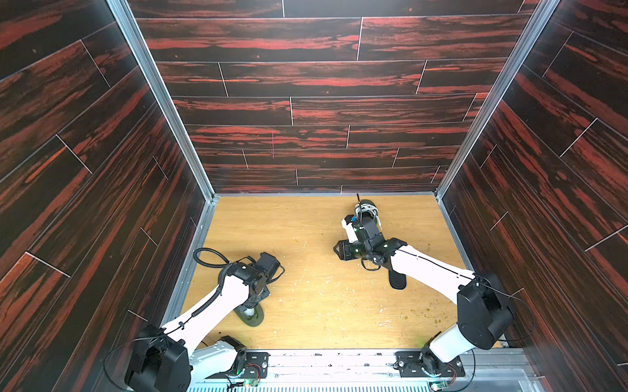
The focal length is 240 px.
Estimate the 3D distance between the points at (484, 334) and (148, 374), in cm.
60.6
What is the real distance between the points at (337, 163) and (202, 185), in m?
0.665
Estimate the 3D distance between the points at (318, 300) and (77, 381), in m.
0.664
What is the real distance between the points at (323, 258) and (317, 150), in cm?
46.5
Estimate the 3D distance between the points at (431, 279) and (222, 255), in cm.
59.5
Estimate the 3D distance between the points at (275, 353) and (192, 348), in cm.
41.9
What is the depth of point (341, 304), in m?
0.877
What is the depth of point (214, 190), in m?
1.247
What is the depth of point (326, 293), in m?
0.906
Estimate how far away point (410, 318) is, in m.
0.849
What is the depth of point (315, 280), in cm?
93.6
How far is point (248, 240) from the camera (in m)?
1.059
